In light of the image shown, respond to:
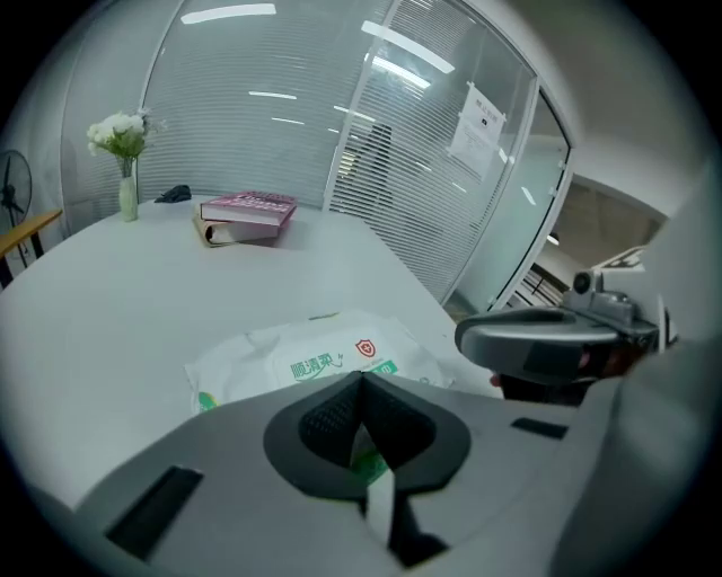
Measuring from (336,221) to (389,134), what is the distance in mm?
509

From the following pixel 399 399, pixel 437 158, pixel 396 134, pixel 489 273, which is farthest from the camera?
pixel 489 273

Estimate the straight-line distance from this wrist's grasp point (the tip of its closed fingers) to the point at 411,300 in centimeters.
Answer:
21.6

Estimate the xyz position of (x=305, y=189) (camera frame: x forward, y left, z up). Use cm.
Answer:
(71.2, 26.0, 46.5)

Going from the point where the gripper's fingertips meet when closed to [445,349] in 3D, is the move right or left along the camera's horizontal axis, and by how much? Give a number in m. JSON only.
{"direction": "right", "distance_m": 0.112}

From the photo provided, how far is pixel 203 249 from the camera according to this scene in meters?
0.243

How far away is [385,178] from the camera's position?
756mm

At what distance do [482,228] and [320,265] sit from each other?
1293 mm

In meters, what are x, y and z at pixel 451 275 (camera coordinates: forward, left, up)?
(1.288, -0.740, 0.108)

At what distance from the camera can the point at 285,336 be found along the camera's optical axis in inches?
4.46

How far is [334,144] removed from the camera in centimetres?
62.2

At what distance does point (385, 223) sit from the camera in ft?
2.952

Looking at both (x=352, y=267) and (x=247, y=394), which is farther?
(x=352, y=267)

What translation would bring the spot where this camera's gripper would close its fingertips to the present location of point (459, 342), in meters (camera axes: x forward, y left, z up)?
(-0.007, -0.058, 0.018)

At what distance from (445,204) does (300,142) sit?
2.760 ft

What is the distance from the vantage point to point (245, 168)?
0.583 metres

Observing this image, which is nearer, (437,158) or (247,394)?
(247,394)

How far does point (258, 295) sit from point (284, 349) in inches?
5.24

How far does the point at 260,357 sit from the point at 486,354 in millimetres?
138

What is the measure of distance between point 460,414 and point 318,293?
0.223m

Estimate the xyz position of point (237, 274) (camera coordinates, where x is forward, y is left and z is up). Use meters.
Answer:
(0.222, 0.184, 0.022)

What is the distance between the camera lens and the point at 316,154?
63.2 cm

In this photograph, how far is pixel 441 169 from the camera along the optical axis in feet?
2.536

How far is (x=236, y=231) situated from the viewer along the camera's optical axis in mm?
278

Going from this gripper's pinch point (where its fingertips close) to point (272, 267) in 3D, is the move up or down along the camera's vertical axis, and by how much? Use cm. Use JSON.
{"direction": "up", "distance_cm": 8.9}

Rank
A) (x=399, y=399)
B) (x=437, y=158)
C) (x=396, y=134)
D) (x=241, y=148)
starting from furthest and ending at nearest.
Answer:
1. (x=437, y=158)
2. (x=396, y=134)
3. (x=241, y=148)
4. (x=399, y=399)

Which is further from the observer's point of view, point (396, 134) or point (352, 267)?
point (396, 134)
